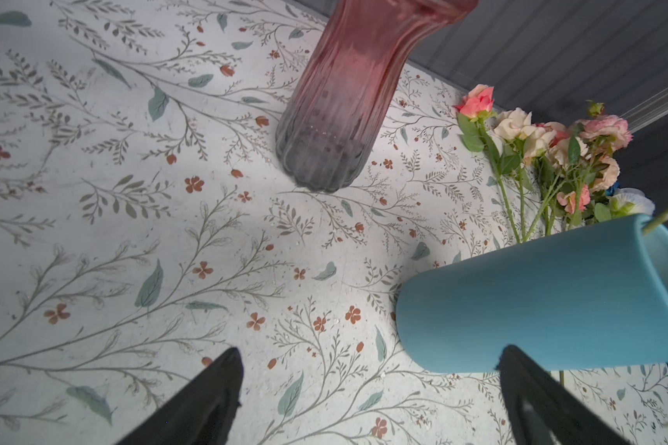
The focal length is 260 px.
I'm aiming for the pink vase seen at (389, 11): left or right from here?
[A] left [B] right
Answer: [B] right
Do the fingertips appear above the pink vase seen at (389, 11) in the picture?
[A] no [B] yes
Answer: [A] no
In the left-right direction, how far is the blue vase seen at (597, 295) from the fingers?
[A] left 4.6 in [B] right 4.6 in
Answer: [B] right 4.6 in
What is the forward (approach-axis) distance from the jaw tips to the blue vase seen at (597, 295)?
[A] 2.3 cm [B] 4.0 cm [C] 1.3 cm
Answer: [B] 4.0 cm
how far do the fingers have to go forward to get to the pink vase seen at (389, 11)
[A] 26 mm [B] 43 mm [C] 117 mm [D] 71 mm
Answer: [C] 117 mm
